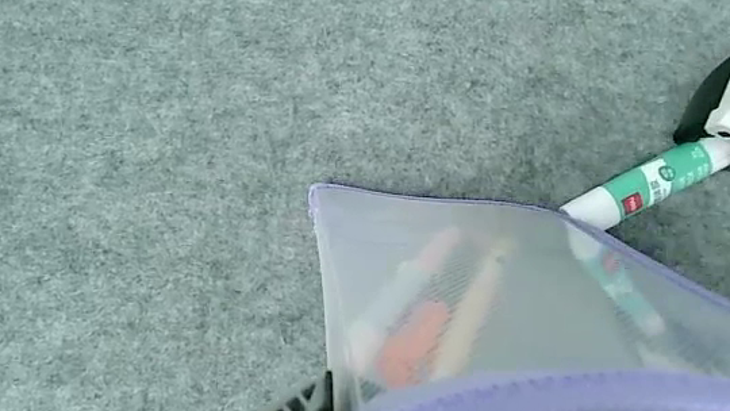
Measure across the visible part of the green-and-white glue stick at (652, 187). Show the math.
Physical size ~ 1.9 cm
Edge pixels: (641, 165), (660, 201)
Size in pixels = sqrt((660 - 641)**2 + (201 - 165)**2) = 41 px
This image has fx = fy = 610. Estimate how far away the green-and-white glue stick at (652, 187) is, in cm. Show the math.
Depth = focal length * physical size / size in pixels = 610 * 1.9 / 41 = 28.3 cm
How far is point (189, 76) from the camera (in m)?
0.303
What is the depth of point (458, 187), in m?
0.300
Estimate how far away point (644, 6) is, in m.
0.317
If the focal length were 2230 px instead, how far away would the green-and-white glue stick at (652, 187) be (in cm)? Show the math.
Depth = focal length * physical size / size in pixels = 2230 * 1.9 / 41 = 103.3 cm
